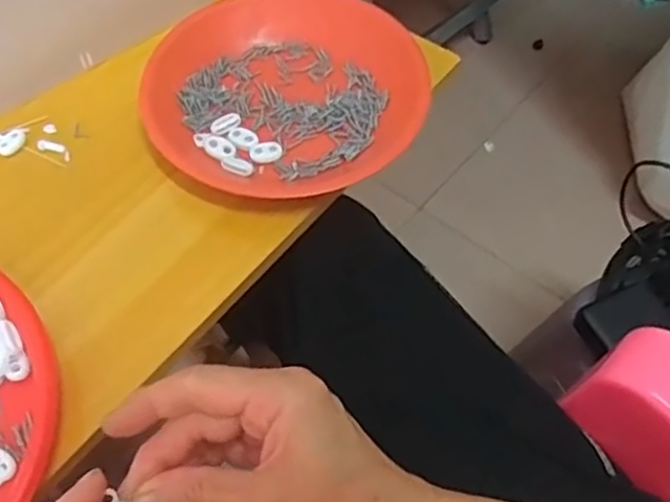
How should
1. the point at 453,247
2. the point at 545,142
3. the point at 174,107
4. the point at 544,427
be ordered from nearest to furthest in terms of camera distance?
the point at 544,427 < the point at 174,107 < the point at 453,247 < the point at 545,142

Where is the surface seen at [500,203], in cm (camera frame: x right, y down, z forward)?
(25.8, -7.2, 113.2)

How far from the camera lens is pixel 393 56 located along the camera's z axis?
0.51 meters

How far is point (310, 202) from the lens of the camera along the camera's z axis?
457 millimetres

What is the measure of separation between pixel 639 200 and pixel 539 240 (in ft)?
0.47

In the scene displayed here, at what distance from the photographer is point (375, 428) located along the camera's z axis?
465 mm

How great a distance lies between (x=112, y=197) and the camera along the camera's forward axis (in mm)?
468

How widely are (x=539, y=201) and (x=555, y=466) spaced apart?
72.1 centimetres

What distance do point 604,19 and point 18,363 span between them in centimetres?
110.4

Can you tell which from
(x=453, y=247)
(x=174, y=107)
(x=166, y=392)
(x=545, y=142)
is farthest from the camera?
(x=545, y=142)

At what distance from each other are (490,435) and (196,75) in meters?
0.32

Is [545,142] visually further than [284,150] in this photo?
Yes

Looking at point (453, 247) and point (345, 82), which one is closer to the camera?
point (345, 82)

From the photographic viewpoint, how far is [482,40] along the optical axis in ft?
4.01

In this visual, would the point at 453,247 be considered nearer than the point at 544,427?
No

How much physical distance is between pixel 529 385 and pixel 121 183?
0.31 m

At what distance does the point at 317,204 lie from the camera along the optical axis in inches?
18.00

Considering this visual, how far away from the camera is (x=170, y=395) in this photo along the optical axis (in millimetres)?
281

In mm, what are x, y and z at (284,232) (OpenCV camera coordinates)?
(-35, -11, 456)

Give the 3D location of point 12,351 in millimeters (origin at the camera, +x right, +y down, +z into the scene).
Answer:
(-187, 58, 379)

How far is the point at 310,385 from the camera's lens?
279mm

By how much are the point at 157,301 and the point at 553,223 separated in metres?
0.76

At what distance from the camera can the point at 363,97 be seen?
1.653 ft
